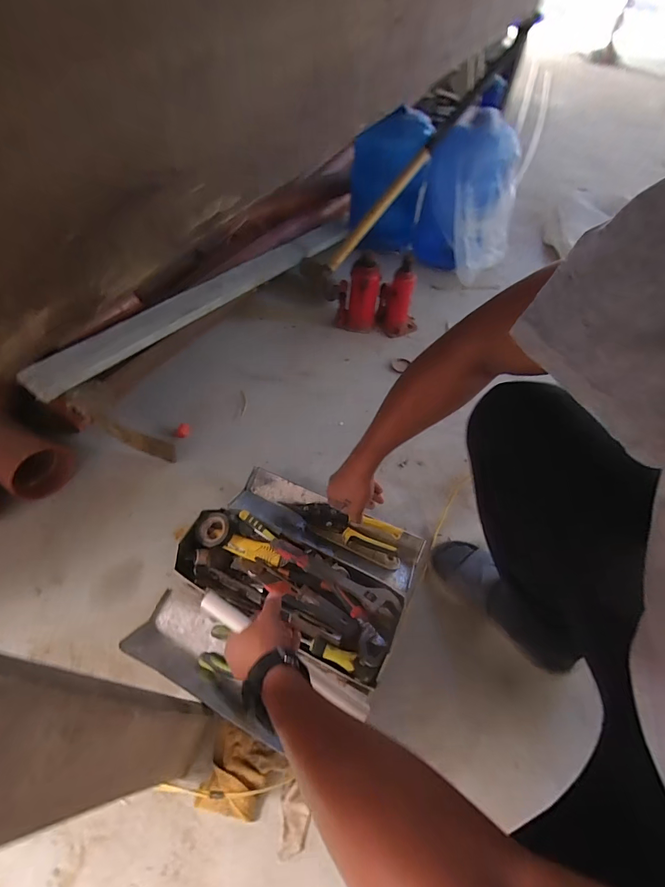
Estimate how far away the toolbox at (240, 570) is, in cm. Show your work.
Endpoints: (378, 520), (253, 738)
True size ≈ 41.7 cm
Apparent size = sqrt((378 - 253)^2 + (738 - 520)^2) = 251 px
Focal length ≈ 370 px
Depth = focal length * true size / apparent size = 370 * 41.7 / 251 = 61.5 cm
